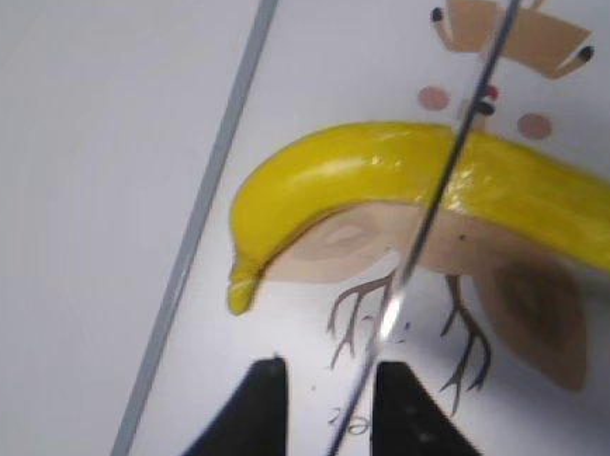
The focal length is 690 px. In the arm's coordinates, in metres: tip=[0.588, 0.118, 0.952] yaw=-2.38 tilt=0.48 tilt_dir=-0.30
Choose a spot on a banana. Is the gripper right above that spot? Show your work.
Banana: at (336, 169)
Going straight down, the gripper lands at: (427, 333)
Error right in the picture ≈ -0.032 m
Error up in the picture ≈ 0.065 m
Picture right, in the arm's axes = (cos(yaw), sin(yaw)) = (cos(-2.38), sin(-2.38)) = (-0.724, -0.690)
Picture up, in the arm's axes = (-sin(yaw), cos(yaw)) = (0.690, -0.724)
Move = error right × picture right + error up × picture up = -0.032 × (-0.724, -0.690) + 0.065 × (0.690, -0.724) = (0.068, -0.025) m
Target = tip + move = (0.588, 0.118) + (0.068, -0.025) = (0.656, 0.093) m
Distance to move = √(0.068² + (-0.025)²) = 0.072 m
Lined up (within 0.02 m)? 0.072 ≥ 0.02, so no
